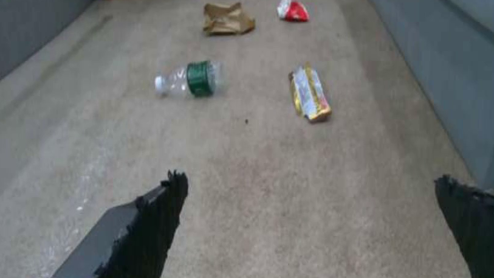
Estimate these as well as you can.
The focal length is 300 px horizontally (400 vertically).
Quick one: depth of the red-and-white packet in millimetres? The red-and-white packet sits about 1065 mm away.
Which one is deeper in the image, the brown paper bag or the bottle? The brown paper bag sits farther back.
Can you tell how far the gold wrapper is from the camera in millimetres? Estimated at 681 mm.
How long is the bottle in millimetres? Around 172 mm long.
